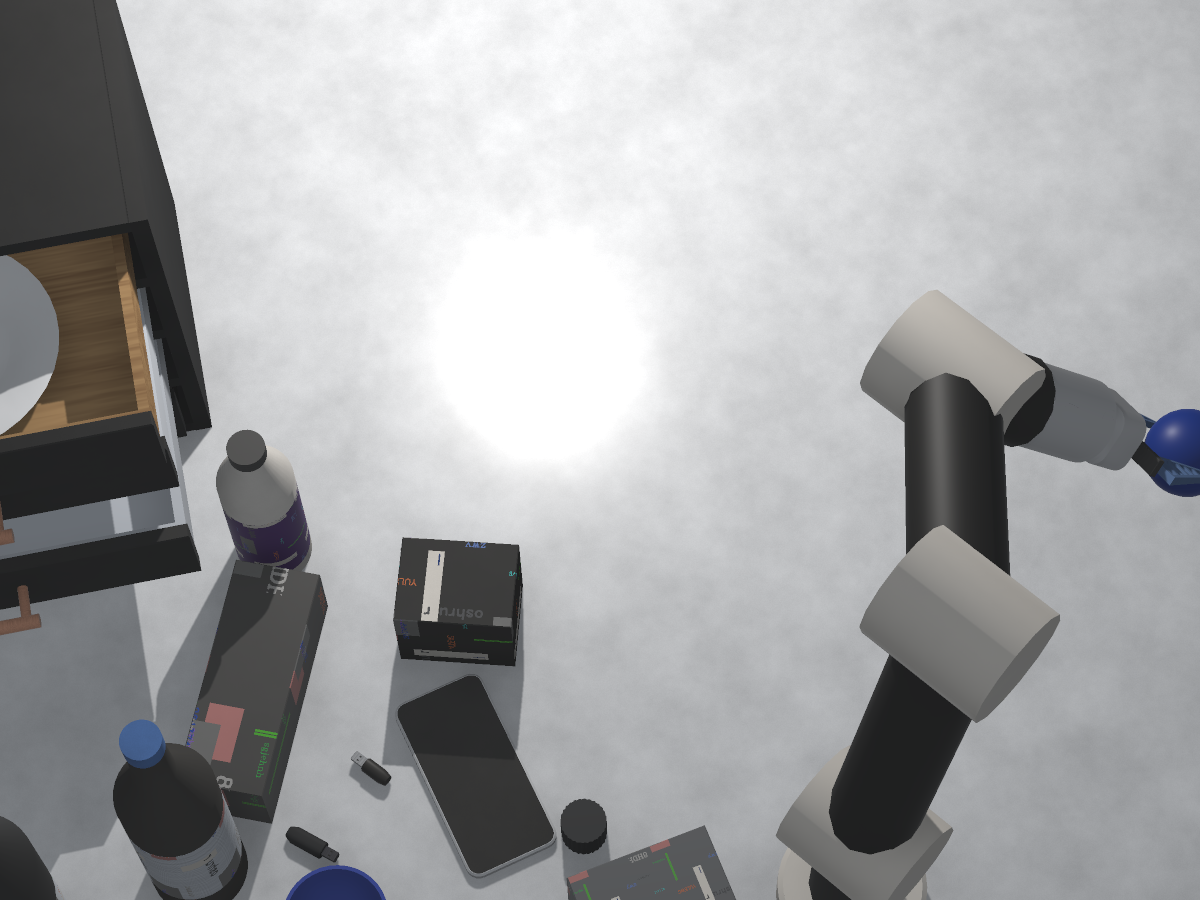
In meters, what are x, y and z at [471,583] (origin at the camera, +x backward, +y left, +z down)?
(-2.295, 0.101, 0.105)

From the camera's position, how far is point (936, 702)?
1898 mm

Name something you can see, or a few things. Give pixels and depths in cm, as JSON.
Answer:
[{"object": "phone", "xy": [475, 776], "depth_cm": 231.0}]

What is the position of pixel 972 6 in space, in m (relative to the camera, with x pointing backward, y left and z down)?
(-2.621, -0.336, -0.400)

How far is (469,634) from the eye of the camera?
90.52 inches

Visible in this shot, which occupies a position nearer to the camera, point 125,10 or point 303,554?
point 303,554

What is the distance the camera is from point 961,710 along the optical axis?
1.870 meters

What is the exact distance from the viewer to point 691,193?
254.2 cm

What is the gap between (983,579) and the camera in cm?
185.0

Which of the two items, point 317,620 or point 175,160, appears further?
point 175,160

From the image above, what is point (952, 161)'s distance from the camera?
255.3 centimetres

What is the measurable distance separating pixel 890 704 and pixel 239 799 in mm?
585

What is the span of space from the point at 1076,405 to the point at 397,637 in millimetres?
587

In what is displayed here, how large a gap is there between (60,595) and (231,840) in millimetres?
243

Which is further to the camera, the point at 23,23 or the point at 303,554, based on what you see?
the point at 303,554

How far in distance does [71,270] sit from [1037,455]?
81.2cm

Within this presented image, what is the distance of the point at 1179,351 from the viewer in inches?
97.28

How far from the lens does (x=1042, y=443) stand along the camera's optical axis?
2074 millimetres
